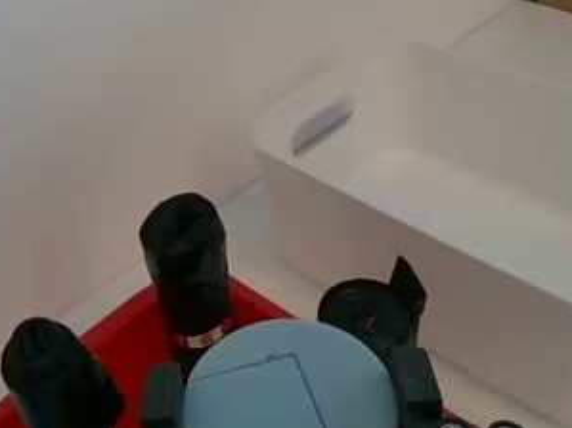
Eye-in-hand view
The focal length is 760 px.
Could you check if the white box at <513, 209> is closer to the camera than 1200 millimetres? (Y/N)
Y
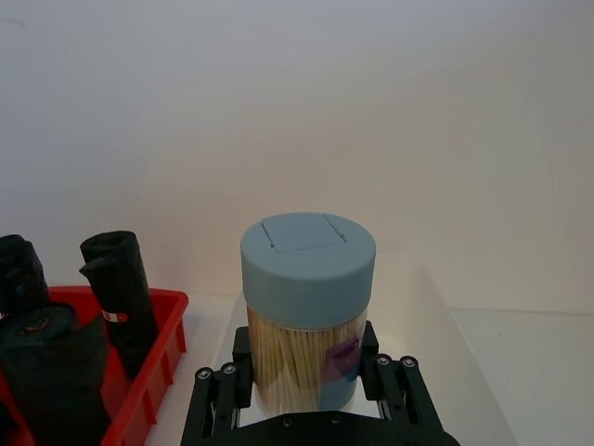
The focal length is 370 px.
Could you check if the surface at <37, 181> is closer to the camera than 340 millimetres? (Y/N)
N
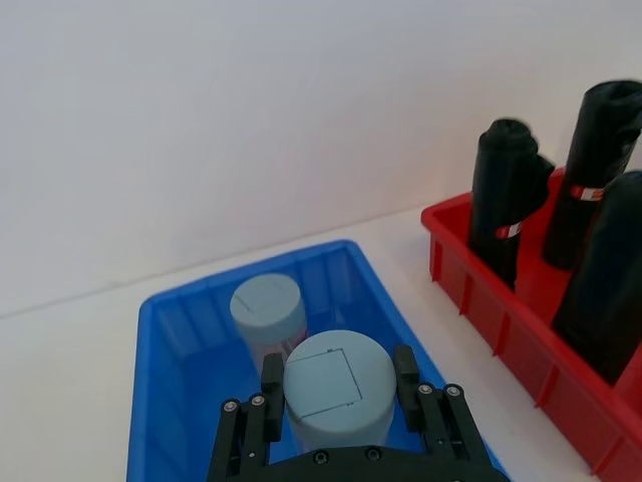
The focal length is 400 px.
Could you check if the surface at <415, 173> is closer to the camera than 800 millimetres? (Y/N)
Y
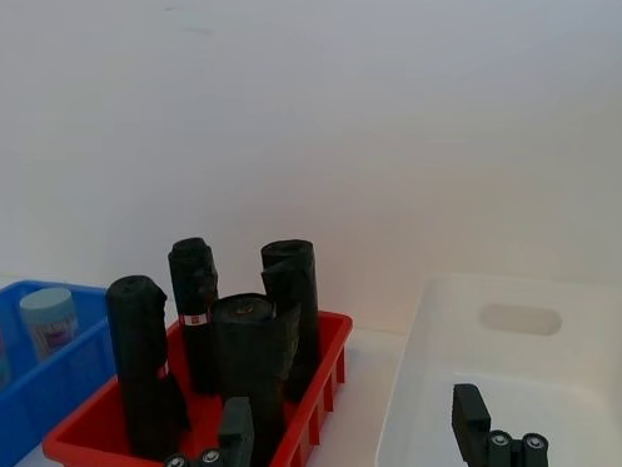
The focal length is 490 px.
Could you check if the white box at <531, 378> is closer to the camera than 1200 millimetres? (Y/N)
Y
